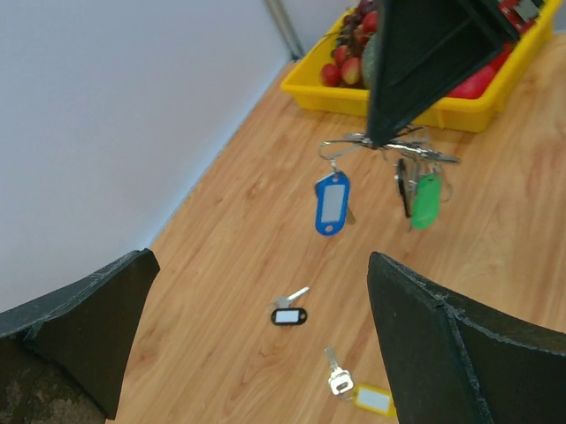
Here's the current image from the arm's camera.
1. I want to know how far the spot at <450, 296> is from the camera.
Approx. 10.2 centimeters
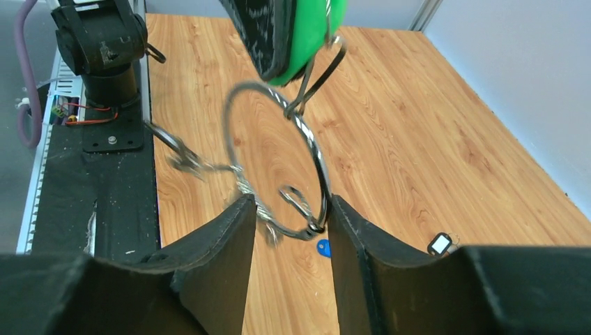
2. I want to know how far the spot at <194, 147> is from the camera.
Approx. 42.5 centimeters
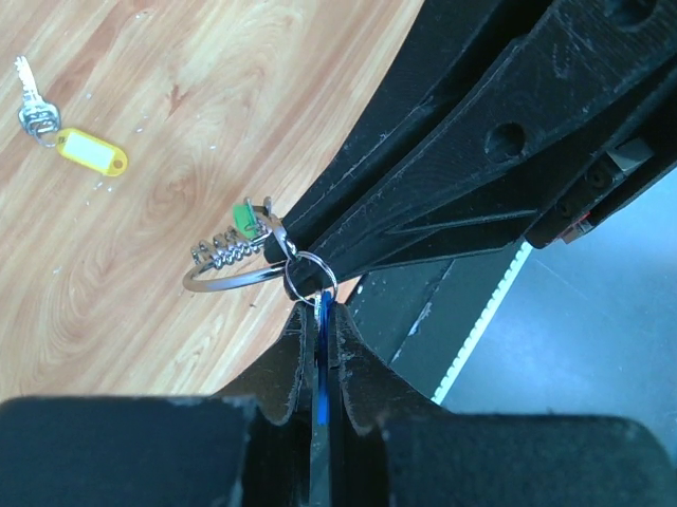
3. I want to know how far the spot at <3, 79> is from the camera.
Approx. 30.3 centimeters
